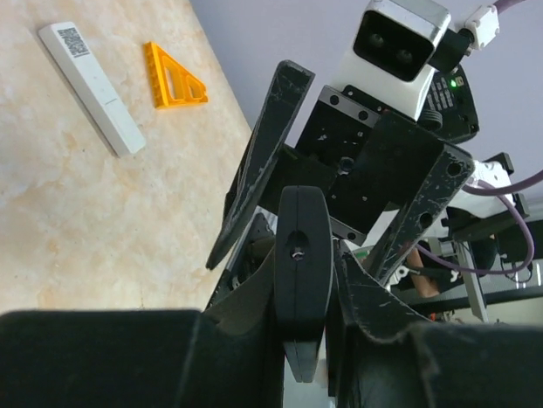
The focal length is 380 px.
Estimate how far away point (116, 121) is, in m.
0.428
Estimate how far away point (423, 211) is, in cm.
21.9
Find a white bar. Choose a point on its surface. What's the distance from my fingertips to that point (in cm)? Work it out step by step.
Where the fingertips would meet: at (311, 247), depth ≈ 14.9 cm
White bar: at (65, 43), depth ≈ 38.5 cm
Forward = object depth - fingertip depth = 38.5 - 14.9 = 23.6 cm
Right of the fingertips ≈ -25.5 cm
Down from the fingertips ≈ -17.9 cm
Straight-line distance = √(forward² + right² + down²) = √(23.6² + (-25.5)² + (-17.9)²) = 39.1 cm
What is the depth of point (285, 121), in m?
0.217
